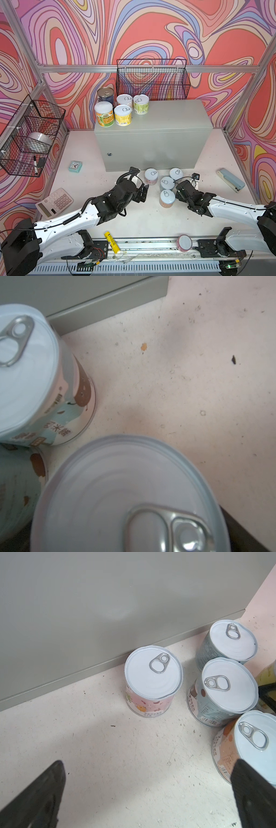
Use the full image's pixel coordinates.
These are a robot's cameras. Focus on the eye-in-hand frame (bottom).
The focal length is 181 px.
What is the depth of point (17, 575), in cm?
13.6
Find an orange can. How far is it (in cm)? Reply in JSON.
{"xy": [265, 747], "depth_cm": 19.8}
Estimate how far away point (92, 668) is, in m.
0.27
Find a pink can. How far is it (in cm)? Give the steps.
Location: (152, 680)
Opposite edges: (125, 681), (182, 681)
Size in pixels = 182 − 125 = 57 px
True size ≈ 7.1 cm
Distance from the camera = focal length × true size ÷ size in pixels = 181 × 7.1 ÷ 57 = 22.5 cm
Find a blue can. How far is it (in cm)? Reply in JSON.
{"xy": [227, 641], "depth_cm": 27.2}
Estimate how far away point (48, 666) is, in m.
0.22
